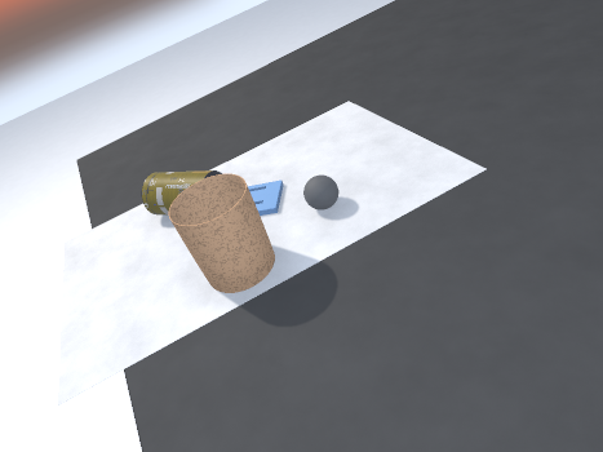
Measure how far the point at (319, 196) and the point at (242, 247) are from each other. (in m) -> 0.13 m
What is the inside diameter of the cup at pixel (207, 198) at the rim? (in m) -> 0.09 m
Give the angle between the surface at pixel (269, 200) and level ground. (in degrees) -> 1°
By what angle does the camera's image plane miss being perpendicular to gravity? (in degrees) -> 53°
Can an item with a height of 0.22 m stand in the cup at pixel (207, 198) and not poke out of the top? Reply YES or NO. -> NO
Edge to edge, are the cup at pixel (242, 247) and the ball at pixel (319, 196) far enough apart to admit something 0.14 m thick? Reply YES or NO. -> NO
